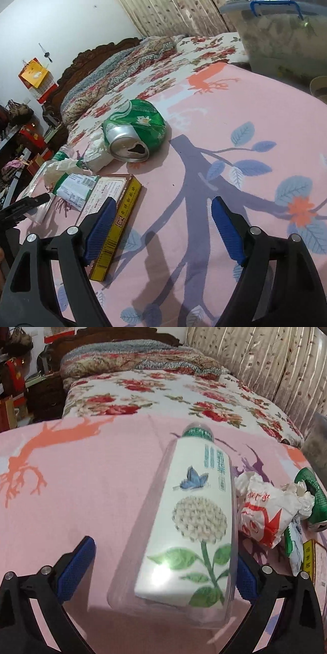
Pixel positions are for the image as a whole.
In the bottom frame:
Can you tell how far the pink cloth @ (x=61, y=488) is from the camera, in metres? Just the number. 0.140
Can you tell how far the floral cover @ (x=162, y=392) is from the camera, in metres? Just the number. 0.576
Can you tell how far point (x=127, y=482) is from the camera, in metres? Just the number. 0.161
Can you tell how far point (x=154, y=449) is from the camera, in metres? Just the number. 0.207
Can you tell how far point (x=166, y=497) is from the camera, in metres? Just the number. 0.083
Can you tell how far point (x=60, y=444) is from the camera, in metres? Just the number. 0.187
